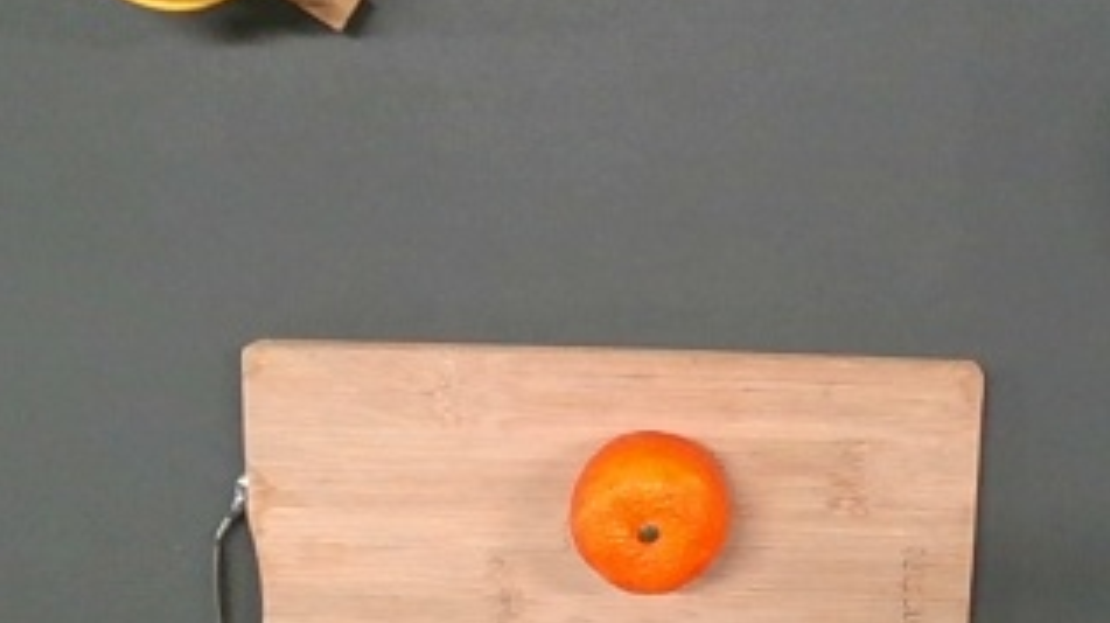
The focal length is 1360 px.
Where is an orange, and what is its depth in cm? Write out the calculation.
Pixel: (649, 505)
Edge pixels: (651, 432), (651, 593)
Size in pixels = 593 − 432 = 161 px
Physical size ≈ 6.8 cm
Distance from the camera = focal length × physical size / size in pixels = 1360 × 6.8 / 161 = 57.4 cm
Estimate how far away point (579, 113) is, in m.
0.60
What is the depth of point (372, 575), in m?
0.63
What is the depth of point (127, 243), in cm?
61.0
